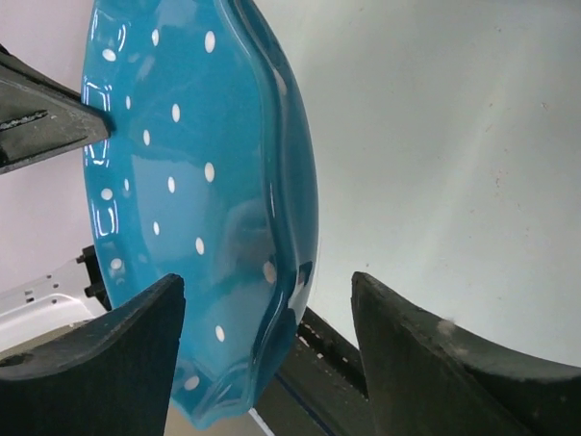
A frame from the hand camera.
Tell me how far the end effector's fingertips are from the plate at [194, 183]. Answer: 5.3 cm
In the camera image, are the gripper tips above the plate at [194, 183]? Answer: no
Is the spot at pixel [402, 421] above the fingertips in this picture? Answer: no
